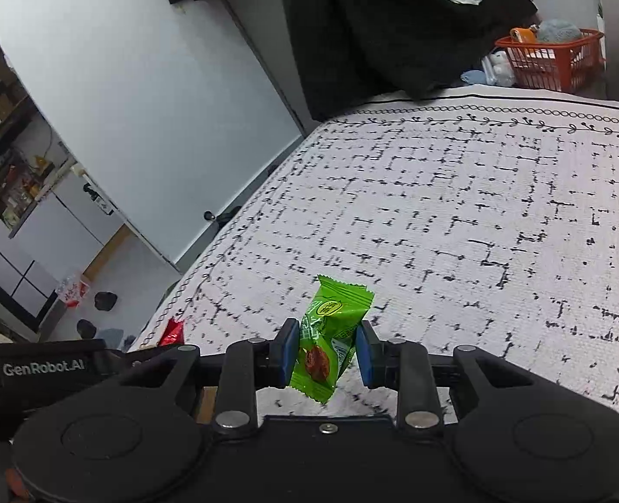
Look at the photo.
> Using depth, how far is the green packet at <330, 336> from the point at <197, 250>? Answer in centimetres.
Somewhere around 137.0 cm.
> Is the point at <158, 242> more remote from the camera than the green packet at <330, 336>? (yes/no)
yes
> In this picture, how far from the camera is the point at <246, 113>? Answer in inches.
I'd say 55.7 in.
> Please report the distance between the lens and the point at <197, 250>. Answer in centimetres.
It's about 140.9 cm away.
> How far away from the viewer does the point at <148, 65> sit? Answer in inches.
The depth is 41.4 in.
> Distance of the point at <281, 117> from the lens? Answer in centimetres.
Approximately 153.7 cm.
